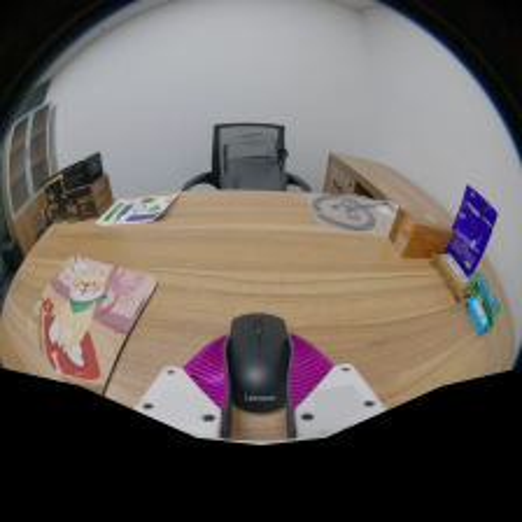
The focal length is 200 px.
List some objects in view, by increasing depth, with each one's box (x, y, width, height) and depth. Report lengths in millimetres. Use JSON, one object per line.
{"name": "small brown box", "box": [389, 207, 63, 52], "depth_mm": 294}
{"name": "white green paper leaflet", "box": [96, 193, 83, 33], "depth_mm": 418}
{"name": "wooden cabinet", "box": [324, 154, 128, 74], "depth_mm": 735}
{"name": "black office chair", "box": [182, 124, 128, 67], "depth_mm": 966}

